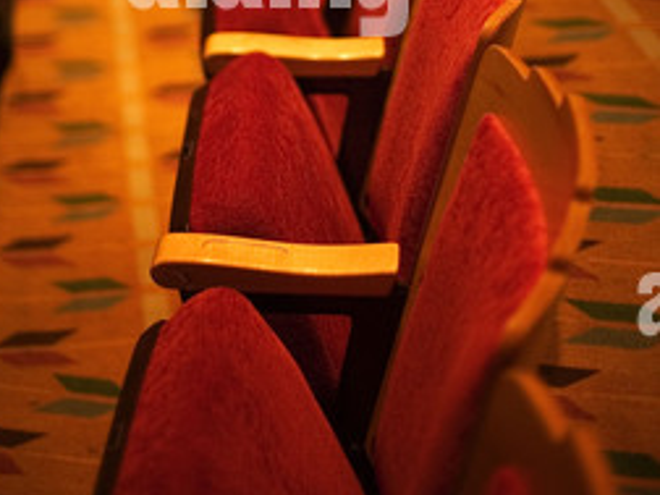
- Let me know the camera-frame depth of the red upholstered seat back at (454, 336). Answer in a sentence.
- The red upholstered seat back at (454, 336) appears at a camera distance of 6.8 feet.
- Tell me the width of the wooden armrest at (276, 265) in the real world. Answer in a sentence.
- The physical width of the wooden armrest at (276, 265) comes out to 0.2 feet.
